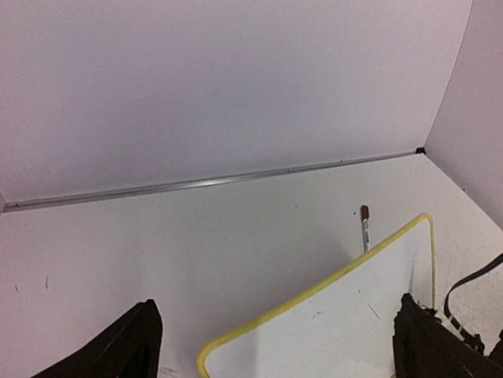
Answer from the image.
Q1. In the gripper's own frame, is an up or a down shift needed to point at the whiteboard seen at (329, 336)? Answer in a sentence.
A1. In the gripper's own frame, pointing straight at the whiteboard seen at (329, 336) requires the gripper to move down.

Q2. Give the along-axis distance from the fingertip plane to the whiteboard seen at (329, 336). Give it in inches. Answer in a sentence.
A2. The approach-axis offset between the TCP and the whiteboard seen at (329, 336) is 3.6 in.

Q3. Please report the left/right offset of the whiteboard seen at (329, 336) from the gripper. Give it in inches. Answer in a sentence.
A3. Centering the tool tip on the whiteboard seen at (329, 336) calls for a sideways translation of 1.8 in right.

